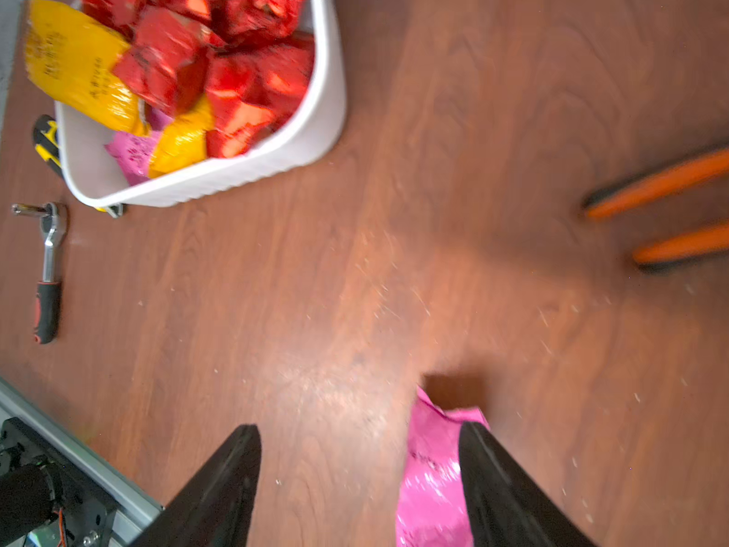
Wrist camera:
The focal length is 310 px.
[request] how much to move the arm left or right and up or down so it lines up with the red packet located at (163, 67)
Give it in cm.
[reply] 12.1 cm to the left, 10.6 cm up
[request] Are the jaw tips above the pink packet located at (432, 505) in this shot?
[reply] yes
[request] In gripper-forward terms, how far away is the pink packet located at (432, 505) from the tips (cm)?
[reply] 3.9 cm
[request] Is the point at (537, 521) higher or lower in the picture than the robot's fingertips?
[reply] lower
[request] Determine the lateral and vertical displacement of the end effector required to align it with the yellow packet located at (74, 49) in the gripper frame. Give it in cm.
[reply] 21.0 cm to the left, 12.0 cm up
